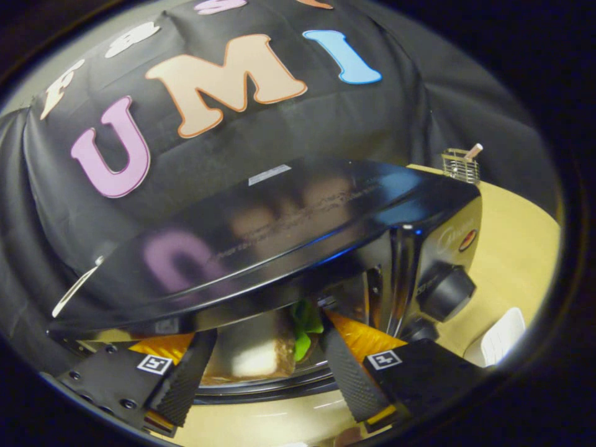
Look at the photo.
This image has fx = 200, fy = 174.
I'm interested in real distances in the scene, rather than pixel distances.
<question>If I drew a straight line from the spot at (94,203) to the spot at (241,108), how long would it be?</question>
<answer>~55.8 centimetres</answer>
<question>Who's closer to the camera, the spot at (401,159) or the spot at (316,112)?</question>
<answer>the spot at (316,112)</answer>
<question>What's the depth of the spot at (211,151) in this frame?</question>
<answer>~44.7 centimetres</answer>
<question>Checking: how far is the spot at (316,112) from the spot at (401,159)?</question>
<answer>~33.5 centimetres</answer>
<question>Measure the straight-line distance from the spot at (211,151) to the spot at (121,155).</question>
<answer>~27.3 centimetres</answer>
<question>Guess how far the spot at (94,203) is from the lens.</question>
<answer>~39.1 centimetres</answer>
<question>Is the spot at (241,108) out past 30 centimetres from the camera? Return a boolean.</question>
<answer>true</answer>
